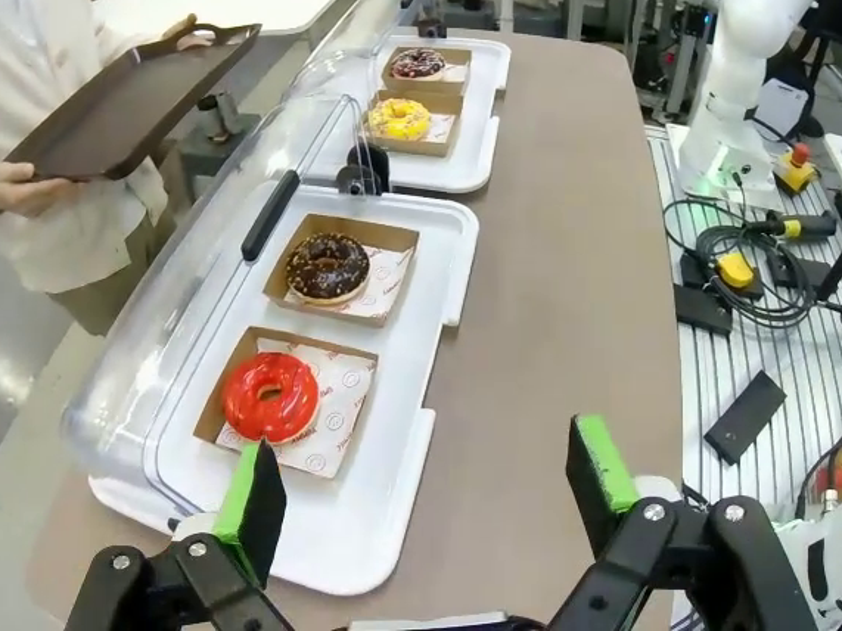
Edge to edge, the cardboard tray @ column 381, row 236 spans 143 millimetres.
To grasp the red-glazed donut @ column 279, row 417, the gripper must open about 90 millimetres.
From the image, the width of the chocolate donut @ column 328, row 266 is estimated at 91 millimetres.
